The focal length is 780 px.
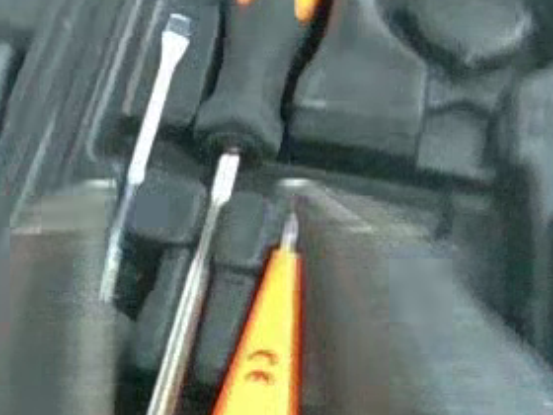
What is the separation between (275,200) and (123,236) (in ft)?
0.132

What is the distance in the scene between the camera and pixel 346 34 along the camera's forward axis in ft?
0.745

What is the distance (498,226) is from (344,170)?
0.133 ft

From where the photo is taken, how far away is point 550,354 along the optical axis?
187 mm

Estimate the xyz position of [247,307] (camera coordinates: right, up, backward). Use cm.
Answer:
(-0.7, -2.4, -18.9)

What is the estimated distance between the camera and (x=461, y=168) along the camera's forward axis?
8.46 inches

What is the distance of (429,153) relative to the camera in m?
0.217

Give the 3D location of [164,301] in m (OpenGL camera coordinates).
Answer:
(-0.027, -0.022, -0.185)

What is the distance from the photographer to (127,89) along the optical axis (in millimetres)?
209

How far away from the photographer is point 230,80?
0.704ft

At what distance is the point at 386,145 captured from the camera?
0.213 m

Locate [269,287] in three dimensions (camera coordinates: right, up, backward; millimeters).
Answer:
(-2, -19, -185)

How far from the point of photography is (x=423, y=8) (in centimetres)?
24.0

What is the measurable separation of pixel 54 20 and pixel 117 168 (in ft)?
0.169

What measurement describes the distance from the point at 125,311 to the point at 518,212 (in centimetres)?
10.1

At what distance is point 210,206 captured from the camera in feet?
0.650
